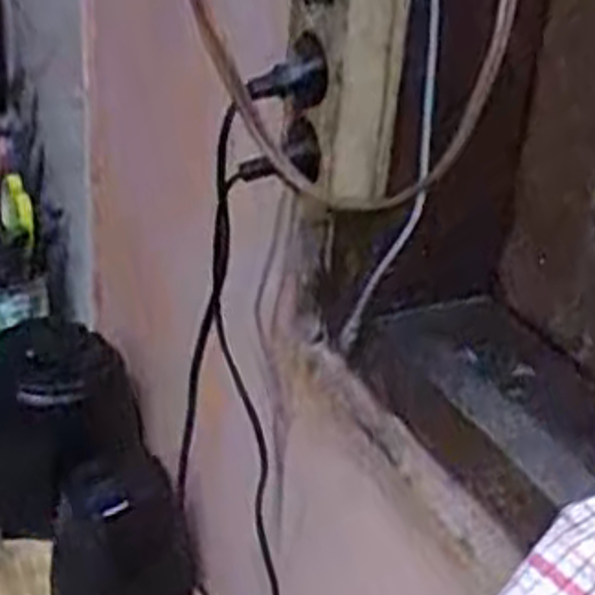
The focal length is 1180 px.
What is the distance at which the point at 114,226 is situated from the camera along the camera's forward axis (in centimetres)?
113.7

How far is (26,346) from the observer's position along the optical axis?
3.319ft

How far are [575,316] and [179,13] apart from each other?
0.376 metres

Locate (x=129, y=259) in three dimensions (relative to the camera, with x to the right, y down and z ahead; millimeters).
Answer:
(-164, -35, 1174)

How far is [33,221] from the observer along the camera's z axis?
1126 millimetres

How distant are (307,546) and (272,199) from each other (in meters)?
0.276

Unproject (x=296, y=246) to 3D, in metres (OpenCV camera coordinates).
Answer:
(0.000, -0.029, 0.703)

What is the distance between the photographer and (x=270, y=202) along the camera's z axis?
0.670 meters

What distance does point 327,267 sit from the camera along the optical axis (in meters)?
0.713

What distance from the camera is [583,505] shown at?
52.5cm

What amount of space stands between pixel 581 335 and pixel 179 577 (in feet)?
1.516

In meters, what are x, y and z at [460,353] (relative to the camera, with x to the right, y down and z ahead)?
(0.092, 0.032, 0.661)

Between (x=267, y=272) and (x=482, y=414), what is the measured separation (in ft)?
0.570

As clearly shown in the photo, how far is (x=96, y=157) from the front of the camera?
1.067 meters

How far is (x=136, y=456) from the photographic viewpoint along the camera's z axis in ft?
3.160

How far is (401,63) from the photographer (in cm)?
60.3

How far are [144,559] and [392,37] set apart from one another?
523 millimetres
